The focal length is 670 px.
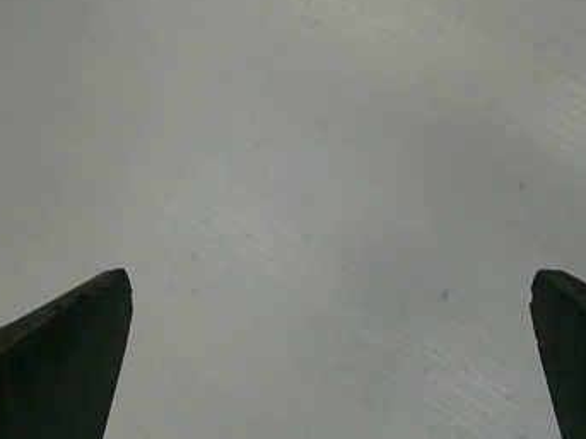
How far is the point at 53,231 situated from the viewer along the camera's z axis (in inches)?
16.68

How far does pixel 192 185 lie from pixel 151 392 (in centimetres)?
12.3

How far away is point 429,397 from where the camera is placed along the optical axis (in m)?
0.332

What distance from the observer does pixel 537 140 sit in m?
0.302

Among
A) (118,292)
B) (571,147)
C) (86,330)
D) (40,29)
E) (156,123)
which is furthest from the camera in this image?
(40,29)

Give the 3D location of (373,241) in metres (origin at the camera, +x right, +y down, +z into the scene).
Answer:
(0.041, 0.011, 0.338)

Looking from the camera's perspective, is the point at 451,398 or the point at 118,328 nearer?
the point at 118,328

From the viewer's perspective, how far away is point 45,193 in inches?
16.72

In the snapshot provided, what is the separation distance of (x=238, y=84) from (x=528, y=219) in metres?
0.168

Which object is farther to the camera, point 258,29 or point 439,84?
point 258,29

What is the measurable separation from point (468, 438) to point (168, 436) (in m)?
0.173

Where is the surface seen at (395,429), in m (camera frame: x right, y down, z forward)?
(0.052, 0.105, 0.340)

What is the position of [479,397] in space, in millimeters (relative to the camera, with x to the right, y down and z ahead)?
(89, 85, 321)

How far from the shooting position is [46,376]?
11.0 cm

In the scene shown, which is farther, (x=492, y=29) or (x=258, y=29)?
(x=258, y=29)

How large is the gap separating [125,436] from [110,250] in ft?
0.362

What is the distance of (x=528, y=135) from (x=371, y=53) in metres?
0.088

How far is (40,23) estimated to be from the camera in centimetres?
41.9

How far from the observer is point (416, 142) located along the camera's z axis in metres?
0.326

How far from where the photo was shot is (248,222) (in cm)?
36.7

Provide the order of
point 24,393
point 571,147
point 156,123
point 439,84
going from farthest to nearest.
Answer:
point 156,123
point 439,84
point 571,147
point 24,393

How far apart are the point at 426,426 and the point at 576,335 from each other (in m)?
0.228

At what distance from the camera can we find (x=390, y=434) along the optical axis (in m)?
0.341
